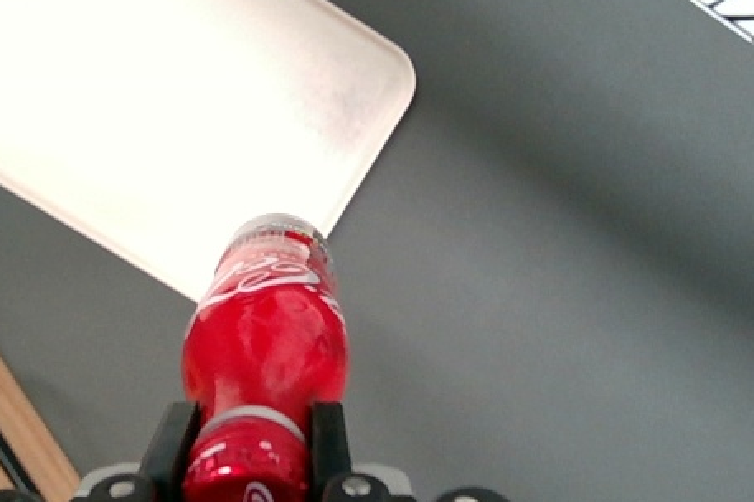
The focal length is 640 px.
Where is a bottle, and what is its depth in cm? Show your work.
Pixel: (266, 347)
Edge pixels: (187, 397), (336, 400)
Apparent size = √((336 − 187)² + (400 − 397)²) = 149 px
Physical size ≈ 3.8 cm
Distance = focal length × physical size ÷ apparent size = 640 × 3.8 ÷ 149 = 16.3 cm
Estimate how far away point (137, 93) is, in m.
0.526
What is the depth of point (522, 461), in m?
0.571
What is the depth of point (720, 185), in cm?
55.5
